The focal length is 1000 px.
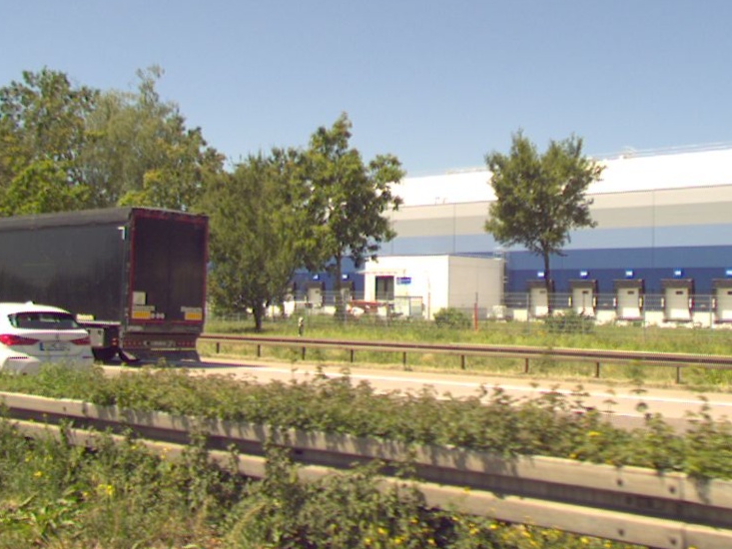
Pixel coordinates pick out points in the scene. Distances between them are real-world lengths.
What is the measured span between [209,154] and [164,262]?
50.1 meters

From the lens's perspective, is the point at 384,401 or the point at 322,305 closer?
the point at 384,401

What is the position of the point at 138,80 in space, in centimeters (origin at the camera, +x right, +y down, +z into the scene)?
(-1507, -1243, 6525)

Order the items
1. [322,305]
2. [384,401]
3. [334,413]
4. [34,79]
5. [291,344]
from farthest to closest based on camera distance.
[34,79] > [322,305] > [384,401] > [334,413] > [291,344]

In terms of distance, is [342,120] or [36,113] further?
[36,113]

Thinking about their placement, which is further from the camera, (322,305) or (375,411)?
(322,305)

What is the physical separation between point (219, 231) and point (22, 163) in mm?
49287

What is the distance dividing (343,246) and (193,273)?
27016 millimetres

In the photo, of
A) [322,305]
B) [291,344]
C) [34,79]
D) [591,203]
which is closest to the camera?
[291,344]

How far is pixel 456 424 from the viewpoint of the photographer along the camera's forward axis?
43.4 feet

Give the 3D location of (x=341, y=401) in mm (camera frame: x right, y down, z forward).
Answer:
(-423, 2041, 16380)

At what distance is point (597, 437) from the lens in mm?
11738

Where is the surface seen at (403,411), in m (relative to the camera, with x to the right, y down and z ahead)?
(0.55, 1.96, 14.64)

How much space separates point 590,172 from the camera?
44915 millimetres

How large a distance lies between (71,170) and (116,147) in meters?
4.07

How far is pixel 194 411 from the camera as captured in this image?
14.0m

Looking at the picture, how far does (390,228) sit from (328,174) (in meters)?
5.42

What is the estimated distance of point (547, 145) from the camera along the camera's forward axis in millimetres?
45253

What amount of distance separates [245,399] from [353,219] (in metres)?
34.0

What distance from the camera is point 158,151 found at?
64.7 meters

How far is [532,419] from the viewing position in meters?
14.0

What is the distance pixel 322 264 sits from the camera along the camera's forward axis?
48832 mm

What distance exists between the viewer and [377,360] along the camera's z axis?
3133 centimetres
